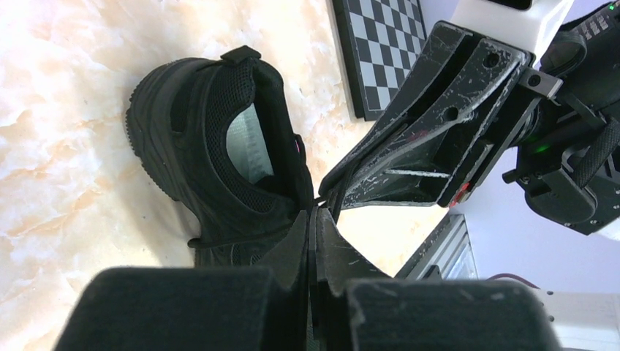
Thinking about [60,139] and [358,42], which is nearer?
[60,139]

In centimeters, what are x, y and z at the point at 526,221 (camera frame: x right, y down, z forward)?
(45.9, 9.9, 67.9)

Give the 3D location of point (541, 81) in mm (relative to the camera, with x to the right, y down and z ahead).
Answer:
(118, -49, 163)

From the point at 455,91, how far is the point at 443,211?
0.558 metres

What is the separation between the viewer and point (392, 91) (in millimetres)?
516

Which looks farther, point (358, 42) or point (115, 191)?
point (358, 42)

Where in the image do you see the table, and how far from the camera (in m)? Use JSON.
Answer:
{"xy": [58, 146], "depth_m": 0.203}

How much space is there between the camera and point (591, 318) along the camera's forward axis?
0.355 metres

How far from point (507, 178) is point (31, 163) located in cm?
34.4

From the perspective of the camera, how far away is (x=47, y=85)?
0.203 m

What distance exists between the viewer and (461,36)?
174 mm

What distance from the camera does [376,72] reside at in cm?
48.5

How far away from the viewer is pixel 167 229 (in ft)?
0.814

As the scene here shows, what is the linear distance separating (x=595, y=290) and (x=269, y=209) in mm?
768

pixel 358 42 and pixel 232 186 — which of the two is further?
pixel 358 42

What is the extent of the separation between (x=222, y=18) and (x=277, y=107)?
158 mm

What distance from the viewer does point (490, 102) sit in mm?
172

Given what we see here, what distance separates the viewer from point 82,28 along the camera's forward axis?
221mm
